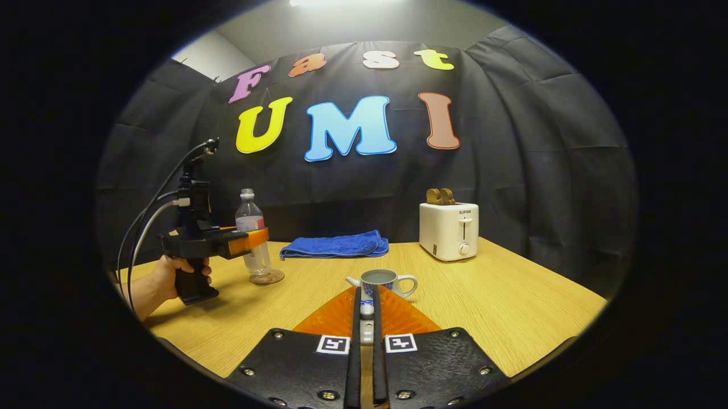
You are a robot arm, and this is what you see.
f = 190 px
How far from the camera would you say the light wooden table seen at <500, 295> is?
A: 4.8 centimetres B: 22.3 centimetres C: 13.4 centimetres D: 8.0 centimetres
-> B
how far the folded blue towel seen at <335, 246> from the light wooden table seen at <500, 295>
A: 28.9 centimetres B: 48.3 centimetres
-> B
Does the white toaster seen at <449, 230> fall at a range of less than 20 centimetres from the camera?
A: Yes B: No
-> B
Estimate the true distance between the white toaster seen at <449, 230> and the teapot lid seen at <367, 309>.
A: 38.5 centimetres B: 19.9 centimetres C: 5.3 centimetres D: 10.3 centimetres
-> A
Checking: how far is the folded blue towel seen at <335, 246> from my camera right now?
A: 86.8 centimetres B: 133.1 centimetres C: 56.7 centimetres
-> C
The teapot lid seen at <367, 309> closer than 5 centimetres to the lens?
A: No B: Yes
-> A
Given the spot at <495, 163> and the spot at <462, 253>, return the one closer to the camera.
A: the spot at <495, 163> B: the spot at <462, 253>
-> B
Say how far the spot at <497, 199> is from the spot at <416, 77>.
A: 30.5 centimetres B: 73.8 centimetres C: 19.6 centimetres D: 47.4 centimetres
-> B
